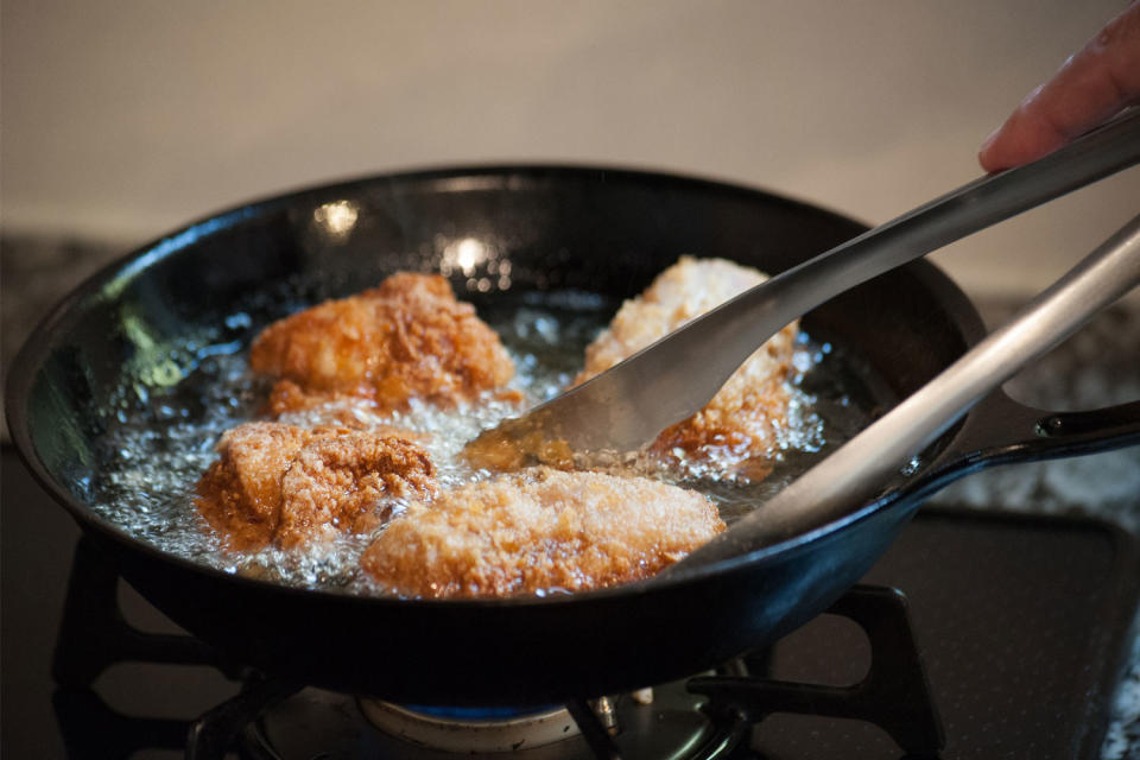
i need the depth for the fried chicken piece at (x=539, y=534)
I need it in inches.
14.9 inches
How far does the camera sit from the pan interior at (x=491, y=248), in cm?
53.0 centimeters
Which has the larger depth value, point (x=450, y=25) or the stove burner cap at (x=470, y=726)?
point (x=450, y=25)
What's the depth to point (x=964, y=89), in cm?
63.6 centimeters
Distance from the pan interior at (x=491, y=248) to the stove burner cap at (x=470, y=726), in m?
0.179 meters
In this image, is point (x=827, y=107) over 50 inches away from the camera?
no
